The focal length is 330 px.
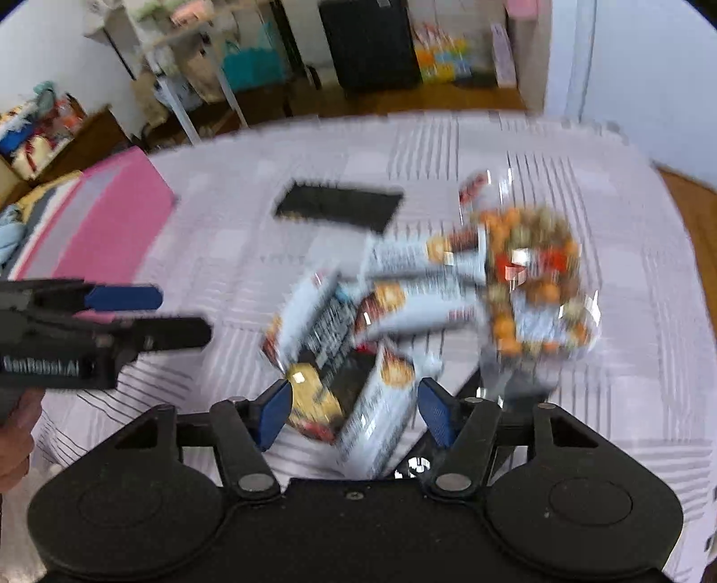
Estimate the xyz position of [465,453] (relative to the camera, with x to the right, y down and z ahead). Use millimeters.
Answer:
(25, 32, 67)

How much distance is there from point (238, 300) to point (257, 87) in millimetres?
1428

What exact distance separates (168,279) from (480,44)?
173.1cm

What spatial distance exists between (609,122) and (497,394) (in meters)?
1.306

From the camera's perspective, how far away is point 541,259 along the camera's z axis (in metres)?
0.228

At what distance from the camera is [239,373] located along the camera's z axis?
0.884ft

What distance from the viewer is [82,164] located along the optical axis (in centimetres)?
94.2

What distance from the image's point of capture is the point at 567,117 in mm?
889

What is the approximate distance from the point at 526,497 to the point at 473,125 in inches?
18.27

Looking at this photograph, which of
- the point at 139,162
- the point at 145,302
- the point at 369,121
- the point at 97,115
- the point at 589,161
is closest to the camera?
the point at 145,302

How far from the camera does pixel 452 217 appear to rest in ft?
0.992

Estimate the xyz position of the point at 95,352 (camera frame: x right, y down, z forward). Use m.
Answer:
(-0.101, 0.016, 0.103)

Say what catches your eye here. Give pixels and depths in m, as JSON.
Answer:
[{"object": "white wrapper", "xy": [380, 426], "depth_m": 0.209}]

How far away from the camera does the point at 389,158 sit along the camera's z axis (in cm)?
36.9

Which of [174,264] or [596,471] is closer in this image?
[596,471]

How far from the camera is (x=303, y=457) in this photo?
22.5 centimetres

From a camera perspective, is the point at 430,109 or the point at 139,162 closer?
the point at 139,162

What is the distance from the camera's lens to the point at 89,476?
4.7 centimetres
